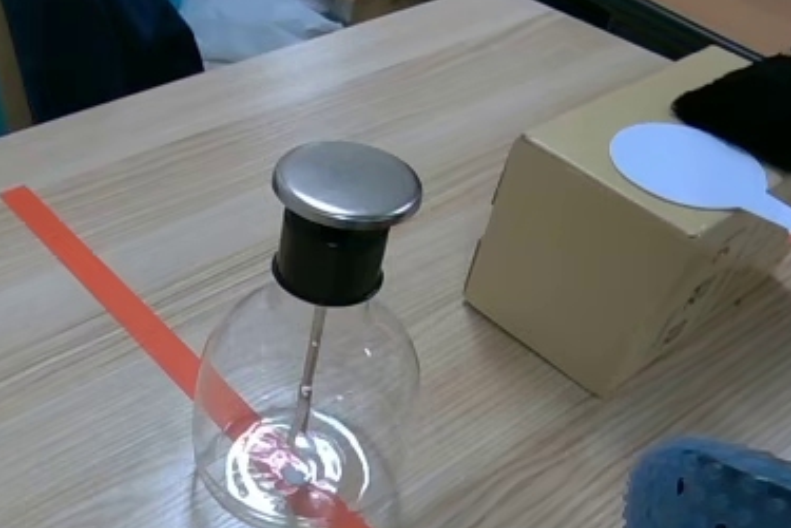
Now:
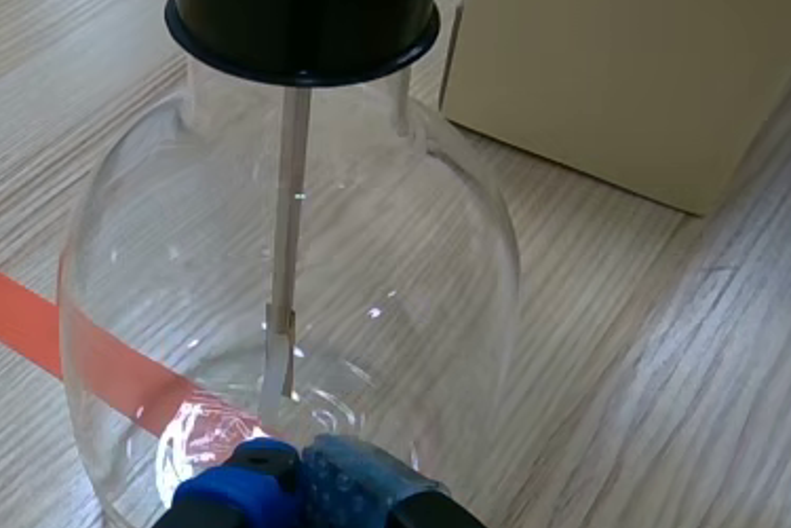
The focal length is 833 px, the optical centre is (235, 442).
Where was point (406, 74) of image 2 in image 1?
[369, 302]
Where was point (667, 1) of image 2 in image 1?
[586, 269]
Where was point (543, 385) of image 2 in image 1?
[458, 468]
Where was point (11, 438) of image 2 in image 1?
[158, 422]
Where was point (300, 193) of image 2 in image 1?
[311, 340]
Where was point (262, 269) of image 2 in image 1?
[291, 367]
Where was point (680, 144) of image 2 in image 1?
[591, 350]
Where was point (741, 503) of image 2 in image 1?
out of view
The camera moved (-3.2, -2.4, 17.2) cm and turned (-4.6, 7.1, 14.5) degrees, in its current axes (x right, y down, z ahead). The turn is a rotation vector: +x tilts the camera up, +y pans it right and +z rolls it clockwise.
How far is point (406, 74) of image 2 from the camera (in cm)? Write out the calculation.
Match in image 1: (369, 302)
Lens distortion: small
With the camera's turn undone = (369, 302) rotated by (4.6, -7.1, -14.5) degrees = (219, 218)
Disparity in x = 219 - 406 = -187 px
Pixels from centre = 219 - 235 = -16 px
Depth = (focal length * move right - pixels from centre * move ahead) / disparity = (833 * (-3.2) - (-16) * 17.2) / (-187) = (-2665.6 - (-275.2)) / (-187) = -2390.4 / (-187) = 12.8 cm
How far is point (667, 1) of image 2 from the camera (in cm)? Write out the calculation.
Match in image 1: (586, 269)
Lens distortion: small
With the camera's turn undone = (586, 269) rotated by (4.6, -7.1, -14.5) degrees = (417, 138)
Disparity in x = 417 - 667 = -250 px
Pixels from centre = 417 - 235 = 182 px
Depth = (focal length * move right - pixels from centre * move ahead) / disparity = (833 * (-3.2) - 182 * 17.2) / (-250) = (-2665.6 - 3130.4) / (-250) = -5796 / (-250) = 23.2 cm
